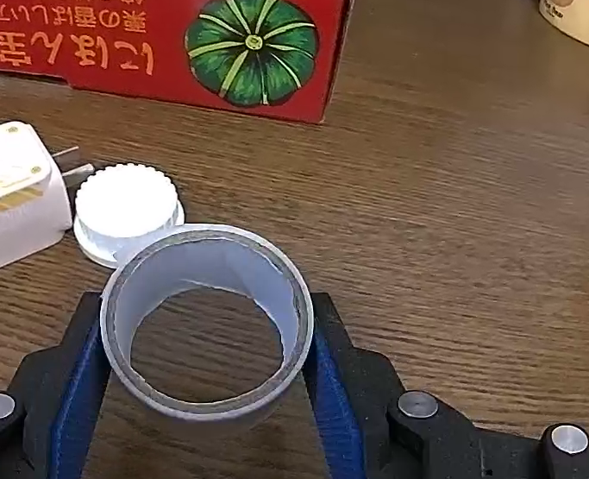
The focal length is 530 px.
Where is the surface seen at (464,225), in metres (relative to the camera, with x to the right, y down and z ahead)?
(0.073, -0.004, 0.218)

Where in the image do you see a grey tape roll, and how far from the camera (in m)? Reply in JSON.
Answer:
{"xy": [206, 324], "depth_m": 0.171}

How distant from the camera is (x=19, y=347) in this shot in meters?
0.152

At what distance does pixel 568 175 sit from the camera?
254 millimetres

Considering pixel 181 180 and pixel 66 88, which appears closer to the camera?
pixel 181 180

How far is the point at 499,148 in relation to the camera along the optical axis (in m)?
0.260

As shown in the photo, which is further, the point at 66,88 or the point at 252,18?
the point at 66,88

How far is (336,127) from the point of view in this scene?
0.831ft

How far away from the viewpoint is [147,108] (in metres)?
0.244

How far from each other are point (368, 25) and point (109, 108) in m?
0.191

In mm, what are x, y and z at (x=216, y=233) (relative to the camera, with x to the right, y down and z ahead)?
(-17, -1, 115)

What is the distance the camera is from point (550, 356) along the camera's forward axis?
0.179 m

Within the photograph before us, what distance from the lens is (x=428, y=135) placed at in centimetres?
25.8

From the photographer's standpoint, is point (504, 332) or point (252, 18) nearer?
point (504, 332)

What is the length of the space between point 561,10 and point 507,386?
0.359 m

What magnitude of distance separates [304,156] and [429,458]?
0.586 ft

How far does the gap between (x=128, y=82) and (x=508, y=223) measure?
0.191 m

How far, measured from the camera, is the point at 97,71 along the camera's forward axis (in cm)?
23.7
